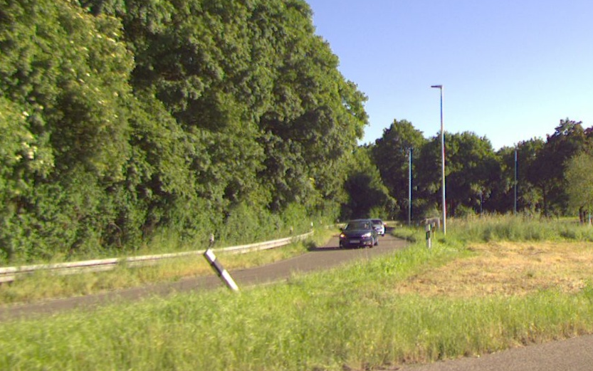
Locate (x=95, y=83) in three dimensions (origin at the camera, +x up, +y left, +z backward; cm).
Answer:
(258, 525, -1985)

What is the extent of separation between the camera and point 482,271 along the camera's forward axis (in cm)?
1575

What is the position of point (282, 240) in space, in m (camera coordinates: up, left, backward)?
(-2.51, 0.55, -33.94)

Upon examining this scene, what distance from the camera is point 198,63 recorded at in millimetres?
27359

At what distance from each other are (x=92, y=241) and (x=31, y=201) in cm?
336

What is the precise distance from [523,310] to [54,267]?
481 inches

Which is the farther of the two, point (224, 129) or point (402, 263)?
point (224, 129)

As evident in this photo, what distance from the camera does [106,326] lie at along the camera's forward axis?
22.8 ft

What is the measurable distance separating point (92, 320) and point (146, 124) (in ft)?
57.8

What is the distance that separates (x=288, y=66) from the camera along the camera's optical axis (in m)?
42.1

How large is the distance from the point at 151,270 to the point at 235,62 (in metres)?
11.7

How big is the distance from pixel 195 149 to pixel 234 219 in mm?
6690

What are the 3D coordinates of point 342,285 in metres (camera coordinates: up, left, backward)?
(-1.75, -0.86, -12.74)

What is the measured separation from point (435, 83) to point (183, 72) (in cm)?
1477

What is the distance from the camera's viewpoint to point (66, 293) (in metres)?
17.0

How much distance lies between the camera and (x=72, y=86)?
1884 centimetres

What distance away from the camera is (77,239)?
72.6ft

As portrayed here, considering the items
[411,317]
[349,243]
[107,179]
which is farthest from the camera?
[349,243]

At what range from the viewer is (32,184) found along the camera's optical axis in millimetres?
19605

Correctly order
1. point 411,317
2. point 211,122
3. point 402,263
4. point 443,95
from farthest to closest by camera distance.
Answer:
point 443,95 > point 211,122 > point 402,263 > point 411,317

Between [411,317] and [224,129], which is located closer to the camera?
[411,317]

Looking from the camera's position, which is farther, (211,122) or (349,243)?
(349,243)

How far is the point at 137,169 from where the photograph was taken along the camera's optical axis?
76.4ft
